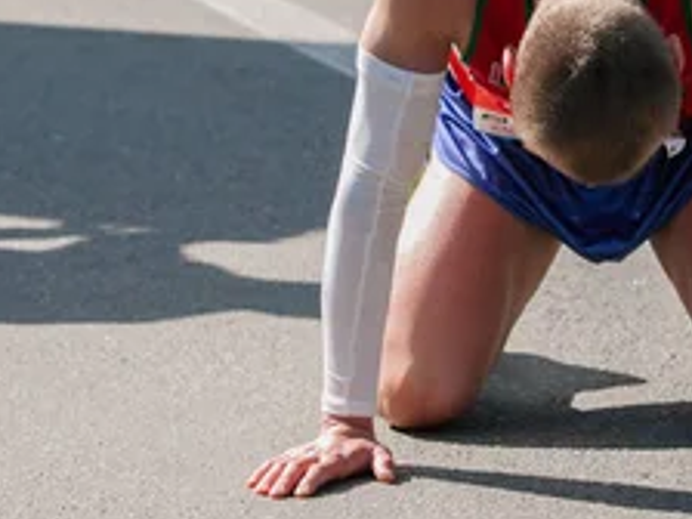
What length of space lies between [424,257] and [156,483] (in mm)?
646

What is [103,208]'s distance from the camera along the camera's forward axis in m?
7.00

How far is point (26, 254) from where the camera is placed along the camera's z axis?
21.9 feet

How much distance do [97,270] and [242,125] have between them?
123 cm

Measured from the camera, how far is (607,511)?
509 cm

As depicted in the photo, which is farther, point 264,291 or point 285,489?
point 264,291

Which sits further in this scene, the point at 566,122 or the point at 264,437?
the point at 264,437

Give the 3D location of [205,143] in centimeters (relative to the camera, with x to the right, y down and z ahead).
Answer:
(-33, -27, 755)

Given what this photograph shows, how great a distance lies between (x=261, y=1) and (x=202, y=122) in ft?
4.53

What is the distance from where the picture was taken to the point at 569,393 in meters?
5.73

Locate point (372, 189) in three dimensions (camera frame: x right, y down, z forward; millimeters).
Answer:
(42, -111, 5070)

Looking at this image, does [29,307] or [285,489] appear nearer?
[285,489]

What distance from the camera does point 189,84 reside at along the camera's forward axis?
811cm

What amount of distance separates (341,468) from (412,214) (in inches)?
24.5

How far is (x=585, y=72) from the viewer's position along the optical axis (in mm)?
4482

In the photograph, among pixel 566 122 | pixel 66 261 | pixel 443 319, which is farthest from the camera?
pixel 66 261

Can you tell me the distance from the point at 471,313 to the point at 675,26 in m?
0.75

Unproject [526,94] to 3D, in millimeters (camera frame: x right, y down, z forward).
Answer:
(258, -236, 4542)

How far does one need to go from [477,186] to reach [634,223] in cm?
28

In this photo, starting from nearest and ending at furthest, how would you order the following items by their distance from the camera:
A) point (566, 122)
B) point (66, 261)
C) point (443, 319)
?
point (566, 122)
point (443, 319)
point (66, 261)

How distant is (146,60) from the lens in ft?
27.6

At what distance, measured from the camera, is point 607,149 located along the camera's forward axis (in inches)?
178

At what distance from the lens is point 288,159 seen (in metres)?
7.40
